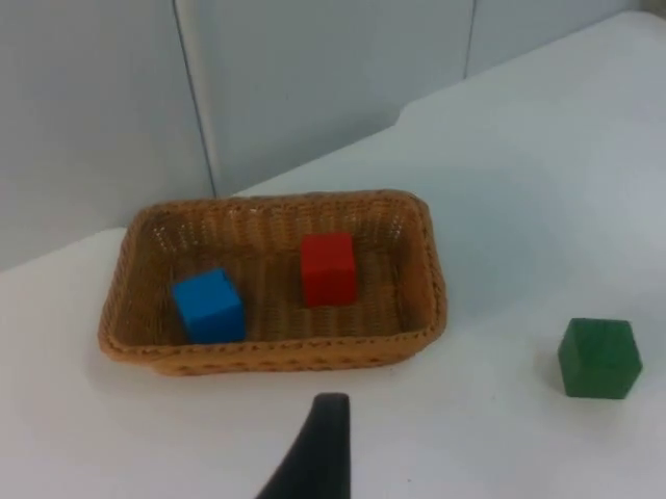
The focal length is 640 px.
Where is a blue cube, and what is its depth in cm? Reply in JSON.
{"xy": [209, 304], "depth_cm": 55.1}
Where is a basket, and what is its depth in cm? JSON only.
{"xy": [272, 357], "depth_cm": 51.5}
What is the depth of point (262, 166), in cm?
79.1
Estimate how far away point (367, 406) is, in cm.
55.0
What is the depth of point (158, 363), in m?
0.51
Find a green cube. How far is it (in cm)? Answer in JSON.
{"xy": [598, 357], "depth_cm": 52.2}
